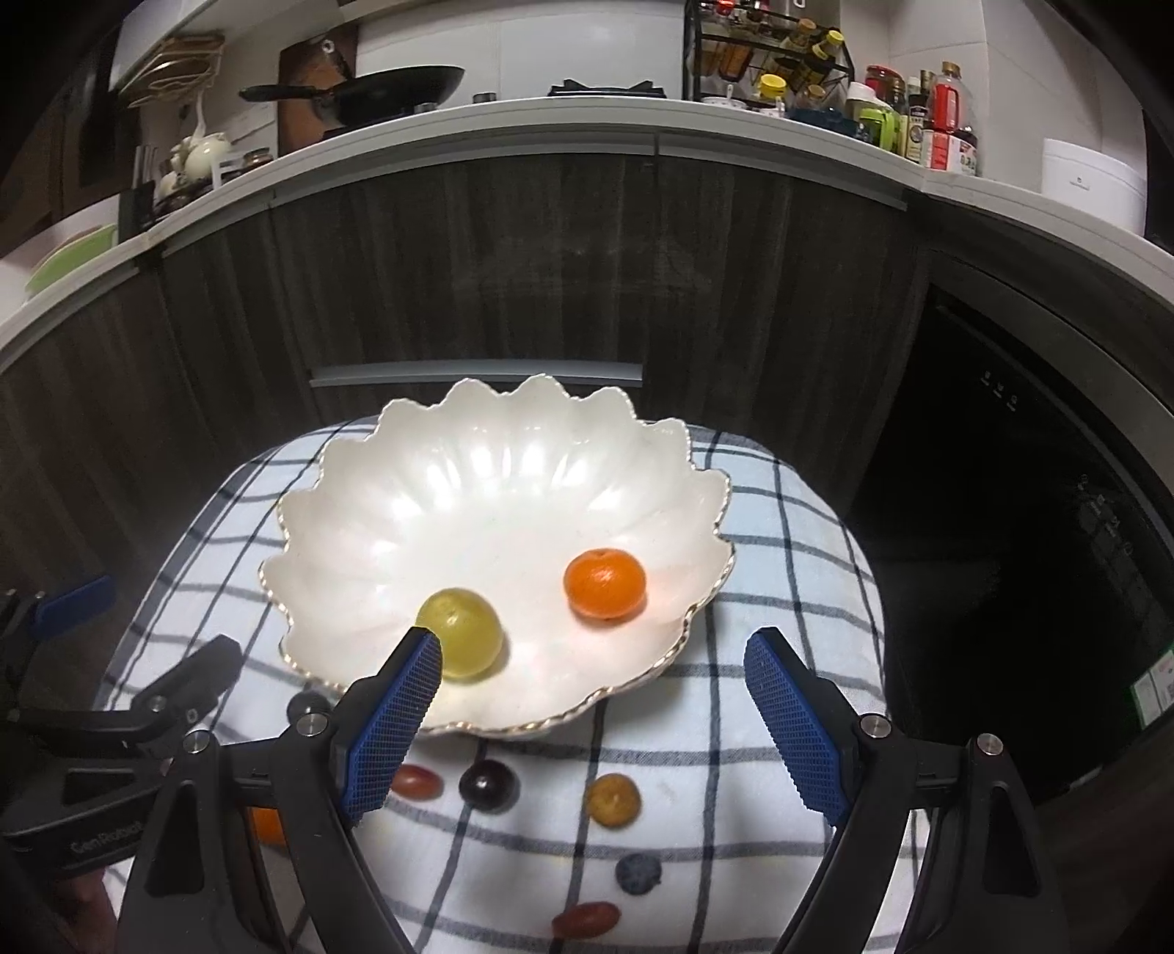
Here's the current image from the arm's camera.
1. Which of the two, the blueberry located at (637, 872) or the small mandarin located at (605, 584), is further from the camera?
the small mandarin
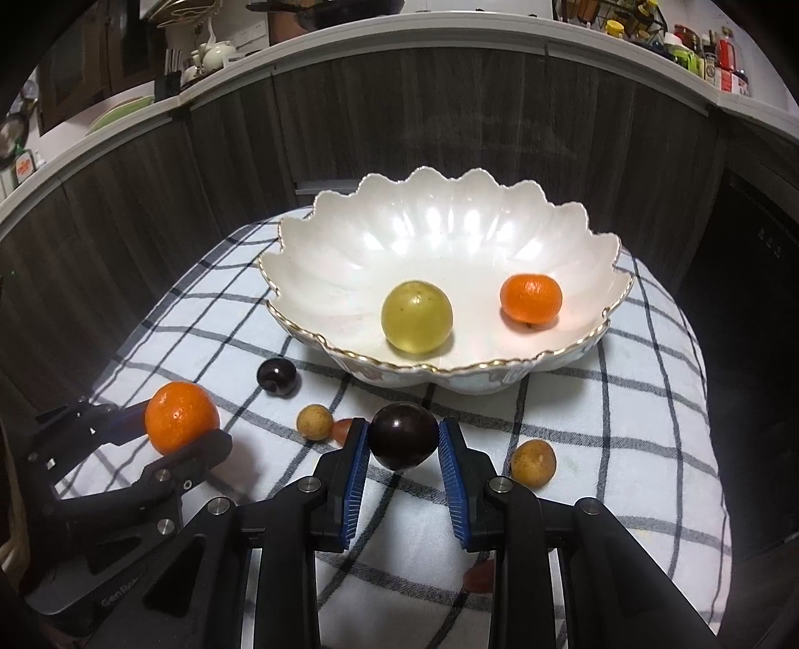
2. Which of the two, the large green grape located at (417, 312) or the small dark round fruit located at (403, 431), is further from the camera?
the large green grape
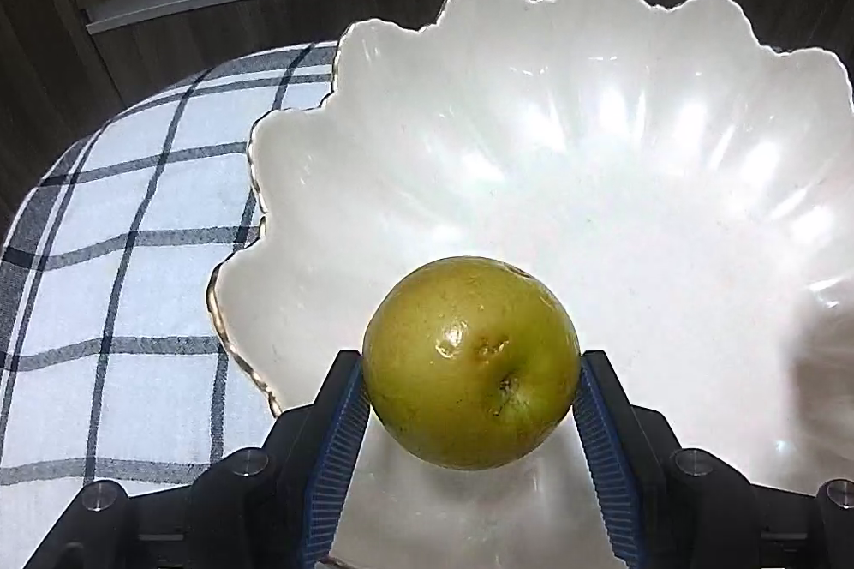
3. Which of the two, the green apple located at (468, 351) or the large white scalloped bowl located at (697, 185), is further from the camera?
the large white scalloped bowl
